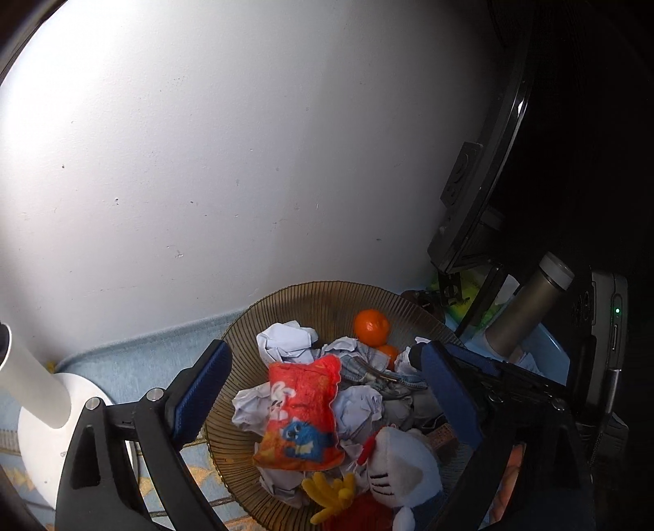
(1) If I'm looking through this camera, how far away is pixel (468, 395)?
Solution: 6.5 centimetres
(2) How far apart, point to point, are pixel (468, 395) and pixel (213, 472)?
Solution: 20.9 centimetres
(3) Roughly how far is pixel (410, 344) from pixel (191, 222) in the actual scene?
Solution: 26.2 centimetres
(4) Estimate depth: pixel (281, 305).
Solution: 24.6 centimetres
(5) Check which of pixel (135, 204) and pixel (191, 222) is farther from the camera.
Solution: Pixel (191, 222)
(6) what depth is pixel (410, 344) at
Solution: 27.9 centimetres
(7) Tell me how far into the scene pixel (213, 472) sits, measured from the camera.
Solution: 14.7 centimetres
